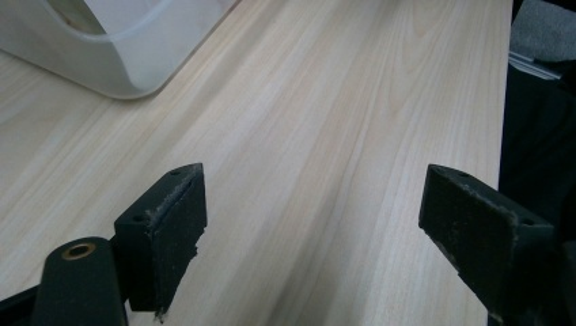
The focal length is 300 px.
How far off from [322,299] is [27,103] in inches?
7.36

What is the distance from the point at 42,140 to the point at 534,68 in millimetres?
1609

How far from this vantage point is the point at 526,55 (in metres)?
1.259

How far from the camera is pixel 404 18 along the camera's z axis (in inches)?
9.12

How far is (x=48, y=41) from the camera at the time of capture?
130 mm

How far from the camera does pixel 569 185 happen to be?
0.251 metres

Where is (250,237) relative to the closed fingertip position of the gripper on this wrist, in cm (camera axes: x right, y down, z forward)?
(-2.7, 2.8, 2.7)

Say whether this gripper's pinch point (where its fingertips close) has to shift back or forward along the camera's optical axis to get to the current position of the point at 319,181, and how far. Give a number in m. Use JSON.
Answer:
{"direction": "forward", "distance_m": 0.044}

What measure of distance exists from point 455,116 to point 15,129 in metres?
0.254

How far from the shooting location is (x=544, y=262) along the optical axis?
6.2 cm

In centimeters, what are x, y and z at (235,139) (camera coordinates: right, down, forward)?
(-2.9, -1.3, 16.5)

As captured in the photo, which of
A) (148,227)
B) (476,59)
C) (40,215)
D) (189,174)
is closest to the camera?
(148,227)

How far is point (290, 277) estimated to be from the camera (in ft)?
0.439

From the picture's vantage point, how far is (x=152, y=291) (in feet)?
0.219

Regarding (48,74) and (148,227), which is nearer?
(148,227)

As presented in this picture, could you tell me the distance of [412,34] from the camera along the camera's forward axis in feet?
0.732

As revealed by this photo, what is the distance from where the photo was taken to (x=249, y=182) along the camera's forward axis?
0.504 feet

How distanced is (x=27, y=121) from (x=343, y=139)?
17.2 cm

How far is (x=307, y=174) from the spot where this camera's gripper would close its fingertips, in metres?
0.046

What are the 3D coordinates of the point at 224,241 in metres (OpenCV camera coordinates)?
(-0.030, 0.037, 0.139)

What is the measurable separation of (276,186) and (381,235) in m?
0.058

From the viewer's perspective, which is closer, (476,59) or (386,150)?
(386,150)

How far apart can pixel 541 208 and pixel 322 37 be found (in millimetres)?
226

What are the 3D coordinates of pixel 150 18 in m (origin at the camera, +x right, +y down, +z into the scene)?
(-0.062, -0.065, 0.131)

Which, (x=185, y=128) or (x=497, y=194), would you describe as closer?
(x=497, y=194)

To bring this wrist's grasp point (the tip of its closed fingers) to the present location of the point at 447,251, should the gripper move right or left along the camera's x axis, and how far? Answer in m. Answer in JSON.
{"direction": "right", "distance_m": 0.035}

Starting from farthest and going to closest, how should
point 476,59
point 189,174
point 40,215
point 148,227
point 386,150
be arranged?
1. point 476,59
2. point 386,150
3. point 40,215
4. point 189,174
5. point 148,227
